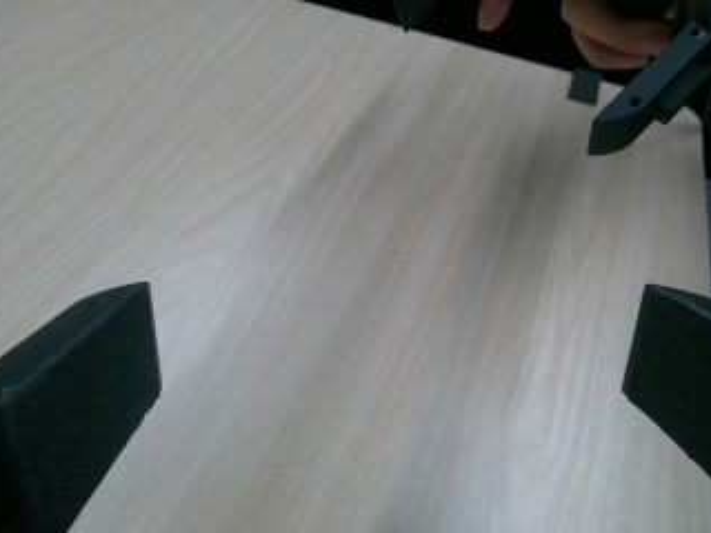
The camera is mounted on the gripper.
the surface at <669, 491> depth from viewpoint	18.2 cm.
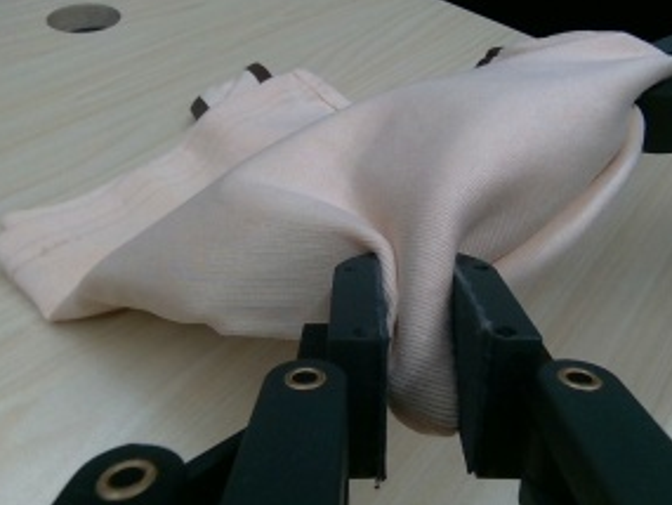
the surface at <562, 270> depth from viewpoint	24.2 cm.
